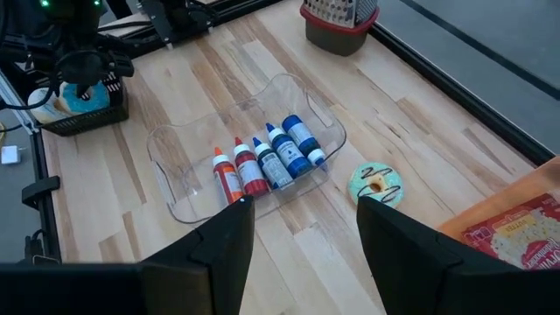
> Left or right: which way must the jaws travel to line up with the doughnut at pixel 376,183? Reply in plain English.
For alignment with the doughnut at pixel 376,183, the direction of travel is right.
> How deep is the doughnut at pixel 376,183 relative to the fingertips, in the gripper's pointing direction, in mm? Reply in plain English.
The gripper's remaining advance to be level with the doughnut at pixel 376,183 is 301 mm.
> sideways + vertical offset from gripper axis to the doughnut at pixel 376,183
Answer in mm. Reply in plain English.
Aligning the claw with the doughnut at pixel 376,183 in the tool frame takes 137 mm to the right and 134 mm down.
